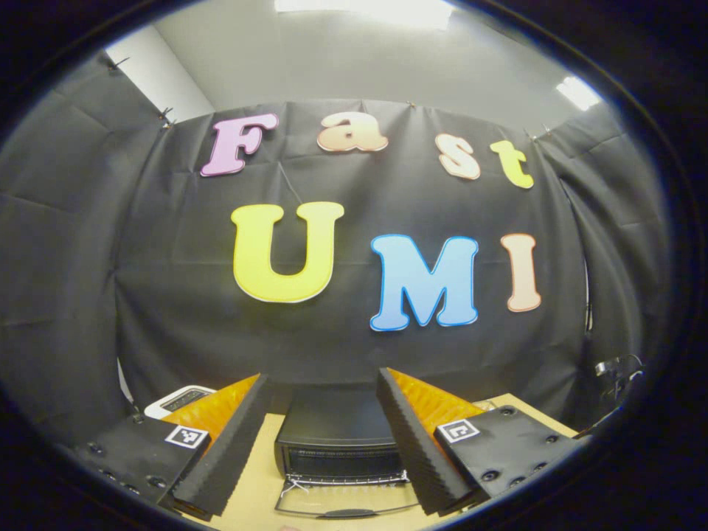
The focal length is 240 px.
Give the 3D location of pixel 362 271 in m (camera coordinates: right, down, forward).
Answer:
(0.025, 0.021, 0.686)

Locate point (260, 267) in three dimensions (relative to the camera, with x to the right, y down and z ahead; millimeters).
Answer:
(-273, 6, 654)

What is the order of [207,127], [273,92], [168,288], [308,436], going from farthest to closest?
[273,92] > [207,127] > [168,288] > [308,436]

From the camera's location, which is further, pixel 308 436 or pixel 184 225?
pixel 184 225

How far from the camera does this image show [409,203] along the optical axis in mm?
735

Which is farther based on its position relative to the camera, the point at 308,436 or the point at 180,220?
the point at 180,220

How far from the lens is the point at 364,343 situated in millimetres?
655

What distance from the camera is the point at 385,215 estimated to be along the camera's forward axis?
72.4 centimetres

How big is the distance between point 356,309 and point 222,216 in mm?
555

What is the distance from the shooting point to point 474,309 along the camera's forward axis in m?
0.684

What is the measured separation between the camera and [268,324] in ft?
2.082

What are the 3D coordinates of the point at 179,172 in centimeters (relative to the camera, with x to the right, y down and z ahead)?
(-69.0, -44.7, 69.5)

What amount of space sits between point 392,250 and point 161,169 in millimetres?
1004

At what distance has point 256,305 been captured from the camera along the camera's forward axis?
2.087ft

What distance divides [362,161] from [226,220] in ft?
1.729

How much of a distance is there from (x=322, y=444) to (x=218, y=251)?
662mm

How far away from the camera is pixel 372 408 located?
431 millimetres

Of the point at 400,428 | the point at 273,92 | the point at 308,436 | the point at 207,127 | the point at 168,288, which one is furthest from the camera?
the point at 273,92

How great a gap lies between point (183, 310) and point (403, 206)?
813mm

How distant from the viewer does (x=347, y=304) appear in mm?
667

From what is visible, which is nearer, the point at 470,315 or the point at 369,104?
the point at 470,315

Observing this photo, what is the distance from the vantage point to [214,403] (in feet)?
0.291

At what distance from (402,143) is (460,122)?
0.383m
